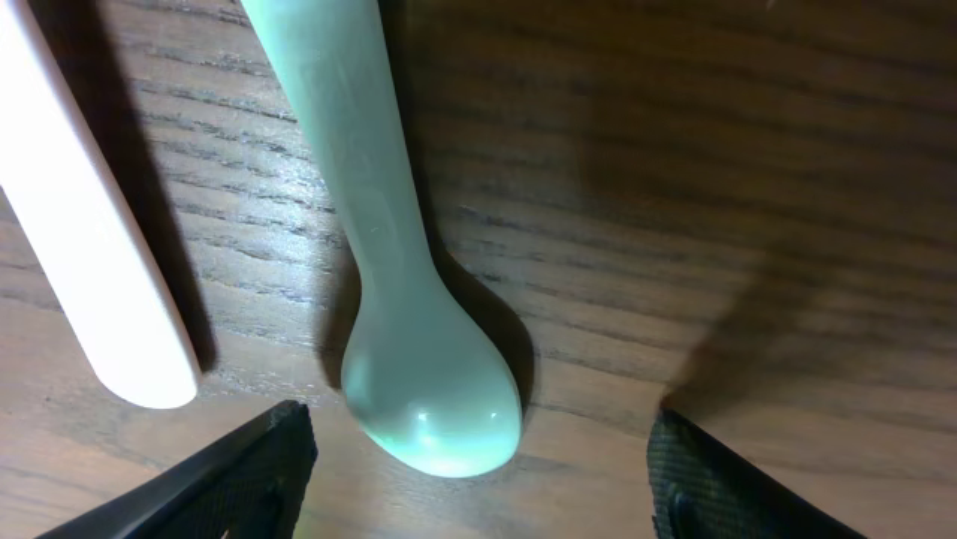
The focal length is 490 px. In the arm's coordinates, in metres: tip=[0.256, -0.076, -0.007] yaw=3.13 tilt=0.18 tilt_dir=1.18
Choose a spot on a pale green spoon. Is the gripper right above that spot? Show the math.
Pale green spoon: pixel (429, 390)
Spot straight below the gripper: (473, 445)
Gap right in the image ≈ -0.008 m
Gap up in the image ≈ 0.014 m
Image right, in the arm's axes = (cos(yaw), sin(yaw)) = (cos(3.13), sin(3.13)) = (-1.000, 0.012)
Image up, in the arm's axes = (-sin(yaw), cos(yaw)) = (-0.012, -1.000)
Move = gap right × image right + gap up × image up = -0.008 × (-1.000, 0.012) + 0.014 × (-0.012, -1.000) = (0.008, -0.014) m
New position = tip + move = (0.256, -0.076) + (0.008, -0.014) = (0.264, -0.090) m
Length of the move = √(0.008² + (-0.014)²) = 0.016 m
Lined up (within 0.02 m)? 0.016 < 0.02, so yes
